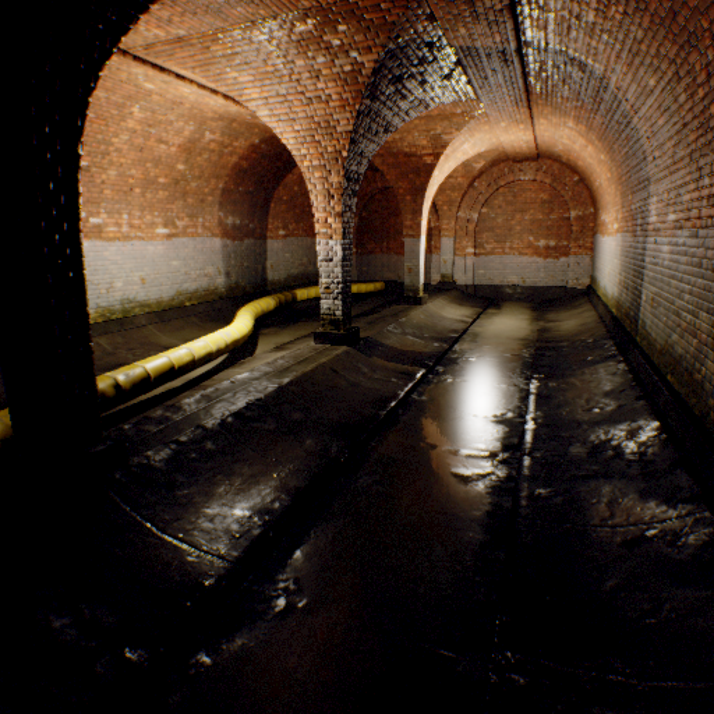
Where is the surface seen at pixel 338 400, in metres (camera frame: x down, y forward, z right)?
(0.57, 5.98, -0.24)

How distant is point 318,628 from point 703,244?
4.49 m

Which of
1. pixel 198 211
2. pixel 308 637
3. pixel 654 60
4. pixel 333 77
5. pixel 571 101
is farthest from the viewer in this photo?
pixel 198 211

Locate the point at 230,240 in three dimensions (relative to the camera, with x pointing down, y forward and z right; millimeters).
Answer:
(-3260, 12320, -3497)

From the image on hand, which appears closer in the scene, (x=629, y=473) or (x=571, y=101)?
(x=629, y=473)

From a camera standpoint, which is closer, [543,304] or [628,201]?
[628,201]

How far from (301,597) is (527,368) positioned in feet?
20.1

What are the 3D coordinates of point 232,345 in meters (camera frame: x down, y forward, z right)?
(-0.23, 7.91, -2.19)

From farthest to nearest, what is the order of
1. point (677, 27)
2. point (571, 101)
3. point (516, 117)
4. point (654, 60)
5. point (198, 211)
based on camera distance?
point (198, 211), point (516, 117), point (571, 101), point (654, 60), point (677, 27)

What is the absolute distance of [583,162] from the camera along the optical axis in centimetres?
1122

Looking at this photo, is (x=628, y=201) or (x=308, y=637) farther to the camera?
(x=628, y=201)

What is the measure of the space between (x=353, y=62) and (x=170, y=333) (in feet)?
22.5

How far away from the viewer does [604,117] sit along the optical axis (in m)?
6.90

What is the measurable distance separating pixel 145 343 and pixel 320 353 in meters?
4.23

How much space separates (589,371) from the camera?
6.87 m

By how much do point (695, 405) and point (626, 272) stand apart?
4663 millimetres

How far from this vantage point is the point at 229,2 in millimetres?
4701

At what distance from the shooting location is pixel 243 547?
10.9 feet

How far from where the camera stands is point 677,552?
2.87 meters

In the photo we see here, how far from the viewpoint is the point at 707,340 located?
12.5ft

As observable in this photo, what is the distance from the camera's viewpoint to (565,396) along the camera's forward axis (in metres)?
6.09

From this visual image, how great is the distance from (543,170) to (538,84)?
7983 millimetres

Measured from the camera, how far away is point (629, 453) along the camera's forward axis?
4.19 meters
